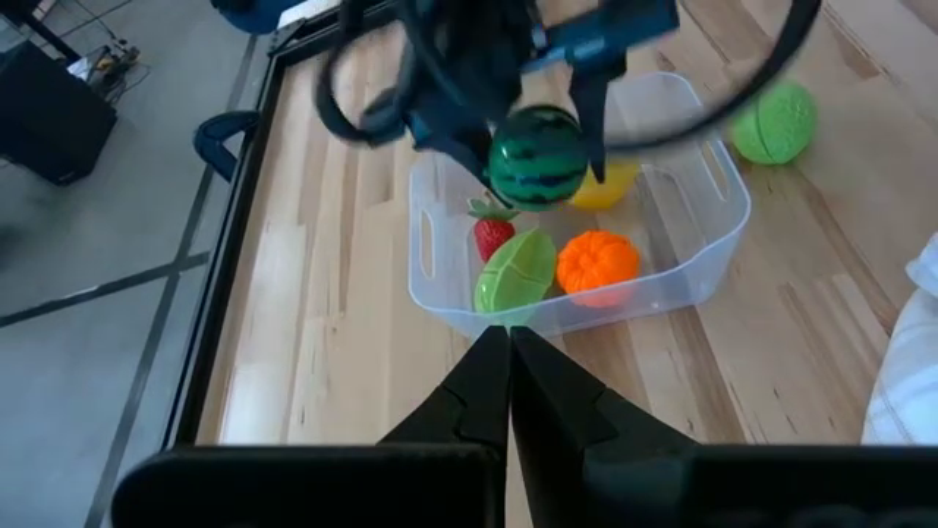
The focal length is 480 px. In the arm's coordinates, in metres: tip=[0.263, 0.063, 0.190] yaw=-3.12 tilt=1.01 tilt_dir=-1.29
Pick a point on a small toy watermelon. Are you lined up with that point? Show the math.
Small toy watermelon: at (538, 157)
Spot straight below the gripper: (627, 497)
Gap right in the picture ~ -0.005 m
Gap up in the picture ~ 0.146 m
Picture right, in the arm's axes = (cos(yaw), sin(yaw)) = (cos(-3.12), sin(-3.12)) = (-1.000, -0.022)
Picture up, in the arm's axes = (-sin(yaw), cos(yaw)) = (0.022, -1.000)
Move = gap right * picture right + gap up * picture up = -0.005 * (-1.000, -0.022) + 0.146 * (0.022, -1.000) = (0.008, -0.146) m
New position = tip + move = (0.263, 0.063) + (0.008, -0.146) = (0.271, -0.083) m
Length of the move = sqrt(0.008**2 + (-0.146)**2) = 0.146 m
Lined up (within 0.02 m)? 0.146 >= 0.02, so no
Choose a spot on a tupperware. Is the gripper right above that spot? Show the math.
Tupperware: at (441, 286)
Spot straight below the gripper: (627, 497)
Gap right in the picture ~ -0.109 m
Gap up in the picture ~ 0.149 m
Picture right, in the arm's axes = (cos(yaw), sin(yaw)) = (cos(-3.12), sin(-3.12)) = (-1.000, -0.022)
Picture up, in the arm's axes = (-sin(yaw), cos(yaw)) = (0.022, -1.000)
Move = gap right * picture right + gap up * picture up = -0.109 * (-1.000, -0.022) + 0.149 * (0.022, -1.000) = (0.112, -0.147) m
New position = tip + move = (0.263, 0.063) + (0.112, -0.147) = (0.375, -0.084) m
Length of the move = sqrt(0.112**2 + (-0.147)**2) = 0.185 m
Lined up (within 0.02 m)? 0.185 >= 0.02, so no
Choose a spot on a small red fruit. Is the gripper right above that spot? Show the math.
Small red fruit: at (494, 232)
Spot straight below the gripper: (627, 497)
Gap right in the picture ~ -0.065 m
Gap up in the picture ~ 0.188 m
Picture right, in the arm's axes = (cos(yaw), sin(yaw)) = (cos(-3.12), sin(-3.12)) = (-1.000, -0.022)
Picture up, in the arm's axes = (-sin(yaw), cos(yaw)) = (0.022, -1.000)
Move = gap right * picture right + gap up * picture up = -0.065 * (-1.000, -0.022) + 0.188 * (0.022, -1.000) = (0.069, -0.187) m
New position = tip + move = (0.263, 0.063) + (0.069, -0.187) = (0.332, -0.124) m
Length of the move = sqrt(0.069**2 + (-0.187)**2) = 0.199 m
Lined up (within 0.02 m)? 0.199 >= 0.02, so no
